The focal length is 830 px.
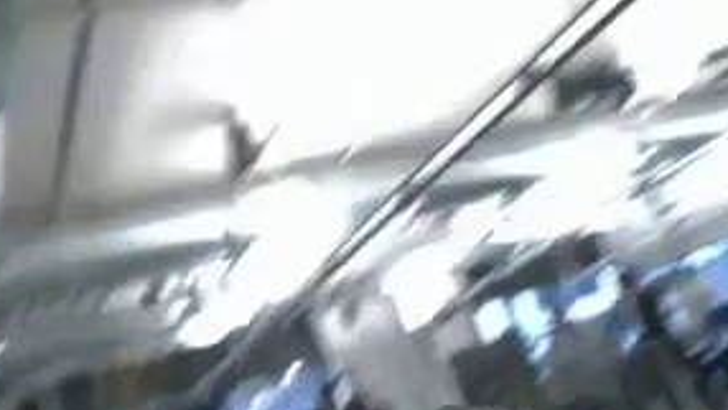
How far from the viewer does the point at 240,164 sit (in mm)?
4404

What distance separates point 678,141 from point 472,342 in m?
1.767

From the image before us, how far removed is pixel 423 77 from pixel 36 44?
180.3cm

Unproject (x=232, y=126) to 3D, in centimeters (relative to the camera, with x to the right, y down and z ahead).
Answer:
(-63.7, -37.5, 415.8)

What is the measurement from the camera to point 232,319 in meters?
5.323

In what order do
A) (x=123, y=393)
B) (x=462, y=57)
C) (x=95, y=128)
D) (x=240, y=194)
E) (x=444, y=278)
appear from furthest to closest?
(x=444, y=278)
(x=123, y=393)
(x=240, y=194)
(x=462, y=57)
(x=95, y=128)

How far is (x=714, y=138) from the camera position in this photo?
4.889 meters

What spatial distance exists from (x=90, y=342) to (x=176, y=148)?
5.139 ft

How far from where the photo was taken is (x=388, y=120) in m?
4.470

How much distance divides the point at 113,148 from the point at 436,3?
1.667 meters

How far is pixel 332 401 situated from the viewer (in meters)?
5.046

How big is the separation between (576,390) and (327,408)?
1.527 m

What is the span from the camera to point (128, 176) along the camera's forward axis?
13.868 ft

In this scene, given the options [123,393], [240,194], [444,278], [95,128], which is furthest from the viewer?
[444,278]

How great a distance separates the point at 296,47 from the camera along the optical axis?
3.844 m

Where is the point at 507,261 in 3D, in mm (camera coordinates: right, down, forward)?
(920, 363, 5228)

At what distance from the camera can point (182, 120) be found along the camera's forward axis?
4.019 meters

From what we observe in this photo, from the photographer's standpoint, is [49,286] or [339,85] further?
[49,286]

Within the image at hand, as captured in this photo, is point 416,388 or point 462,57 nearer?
point 462,57

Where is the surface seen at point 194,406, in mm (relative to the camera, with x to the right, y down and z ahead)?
(-1028, 1229, 4983)

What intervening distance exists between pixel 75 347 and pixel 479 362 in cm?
245.5

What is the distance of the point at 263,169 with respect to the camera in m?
4.488
